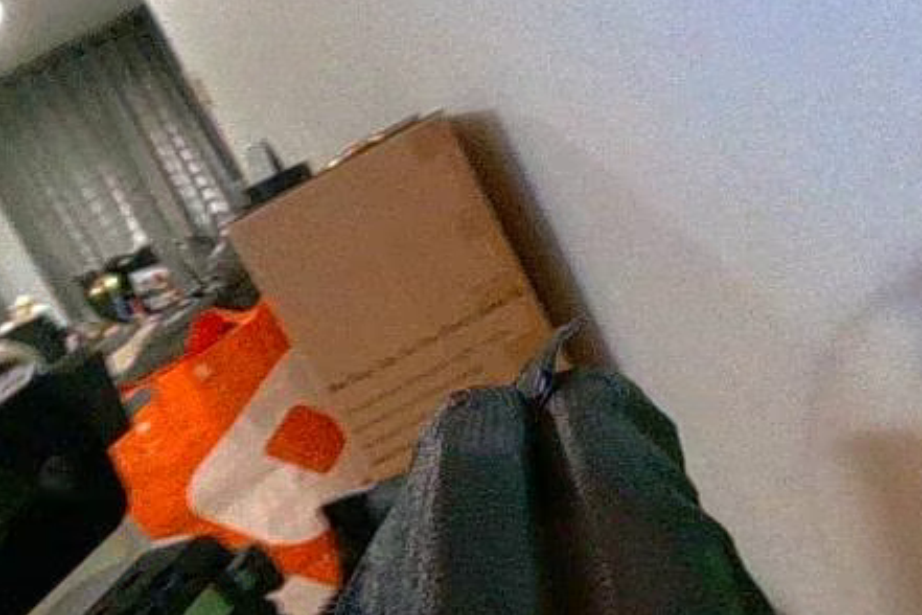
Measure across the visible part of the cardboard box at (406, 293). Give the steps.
True size ≈ 17.8 cm
Opposite edges: (303, 353), (505, 238)
Size in the image = sqrt((505 - 303)^2 + (353 - 238)^2) = 232 px
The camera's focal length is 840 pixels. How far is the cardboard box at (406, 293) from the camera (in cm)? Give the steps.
Depth = focal length * true size / size in the image = 840 * 17.8 / 232 = 64.4 cm
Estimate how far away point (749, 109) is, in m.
0.351
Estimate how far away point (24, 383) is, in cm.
16.9
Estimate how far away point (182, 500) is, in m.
0.725
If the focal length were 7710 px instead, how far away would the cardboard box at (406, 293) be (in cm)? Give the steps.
Depth = focal length * true size / size in the image = 7710 * 17.8 / 232 = 591.5 cm
